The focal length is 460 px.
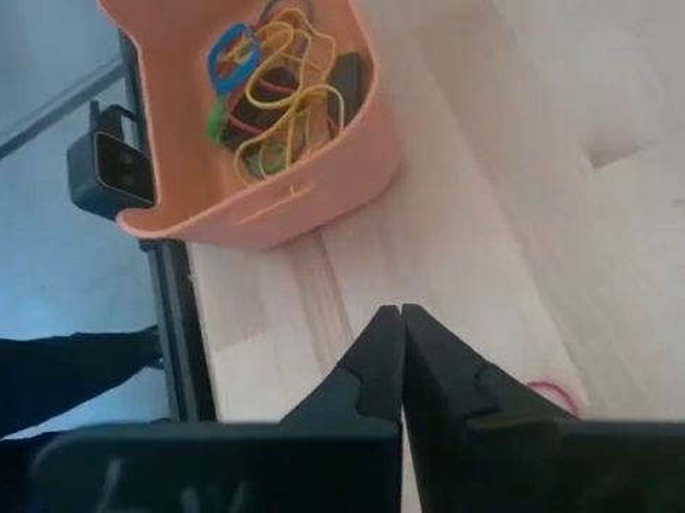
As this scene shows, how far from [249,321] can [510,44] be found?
0.211 m

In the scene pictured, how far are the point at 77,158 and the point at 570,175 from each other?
10.95 inches

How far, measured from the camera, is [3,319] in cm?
167.4

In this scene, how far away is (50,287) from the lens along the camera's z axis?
1.599m

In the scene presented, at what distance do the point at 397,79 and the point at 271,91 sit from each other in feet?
0.244

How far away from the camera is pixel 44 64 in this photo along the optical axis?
2005 mm

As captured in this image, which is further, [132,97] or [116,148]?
[132,97]

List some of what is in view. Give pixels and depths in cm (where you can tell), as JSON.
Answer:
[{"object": "red band", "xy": [554, 394]}, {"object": "bin", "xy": [316, 185], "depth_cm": 20.8}]

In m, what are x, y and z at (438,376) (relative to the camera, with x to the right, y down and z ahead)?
(0.015, 0.019, 0.073)

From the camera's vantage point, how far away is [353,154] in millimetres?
197

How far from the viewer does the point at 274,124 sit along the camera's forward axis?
0.267 meters

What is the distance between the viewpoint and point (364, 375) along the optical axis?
7.2cm

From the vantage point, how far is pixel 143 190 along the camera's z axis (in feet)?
0.990

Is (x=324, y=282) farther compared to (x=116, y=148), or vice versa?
(x=116, y=148)

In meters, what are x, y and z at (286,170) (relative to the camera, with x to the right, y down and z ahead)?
(-0.023, -0.035, 0.188)

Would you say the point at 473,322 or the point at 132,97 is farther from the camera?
the point at 132,97

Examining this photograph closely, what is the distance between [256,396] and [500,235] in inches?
6.10

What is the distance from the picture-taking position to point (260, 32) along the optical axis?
12.56 inches
